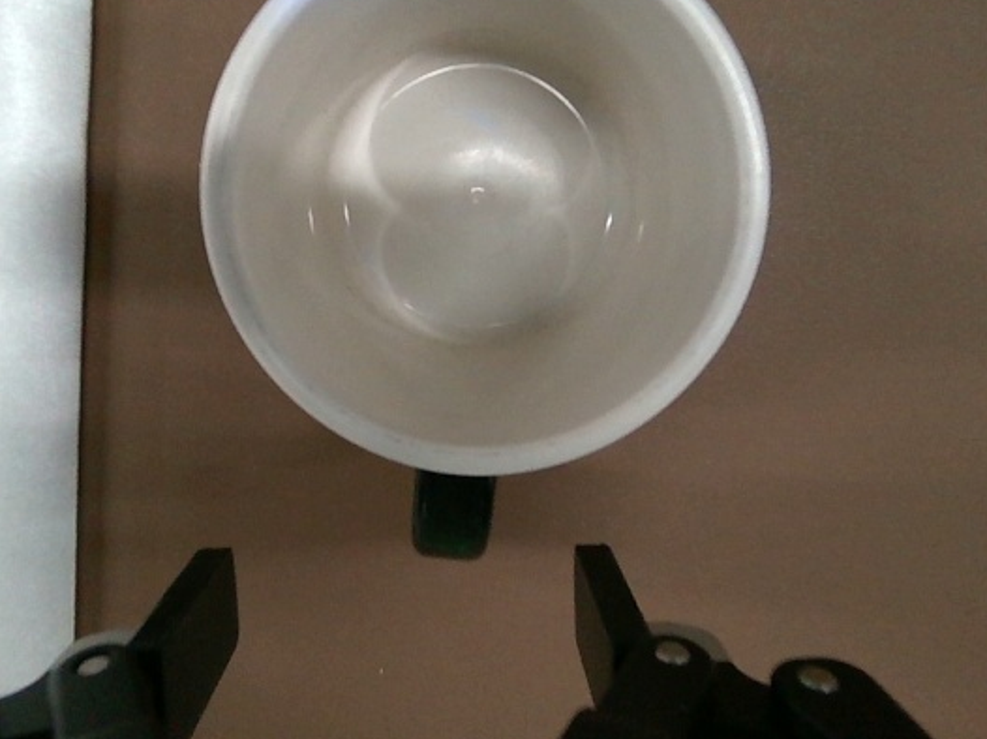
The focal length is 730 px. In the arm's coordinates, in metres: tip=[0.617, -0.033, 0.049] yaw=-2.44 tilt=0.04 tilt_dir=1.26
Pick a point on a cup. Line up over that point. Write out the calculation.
Cup: pixel (488, 160)
Where the gripper would land: (412, 530)
Offset right in the picture: about 0.021 m
Offset up in the picture: about 0.093 m
Picture right, in the arm's axes = (cos(yaw), sin(yaw)) = (cos(-2.44), sin(-2.44)) = (-0.764, -0.645)
Picture up, in the arm's axes = (-sin(yaw), cos(yaw)) = (0.645, -0.764)
Move = offset right * picture right + offset up * picture up = 0.021 * (-0.764, -0.645) + 0.093 * (0.645, -0.764) = (0.044, -0.085) m
New position = tip + move = (0.617, -0.033) + (0.044, -0.085) = (0.661, -0.118) m
Length of the move = sqrt(0.044^2 + (-0.085)^2) = 0.096 m
Lined up before moving (within 0.02 m)? 0.096 >= 0.02, so no
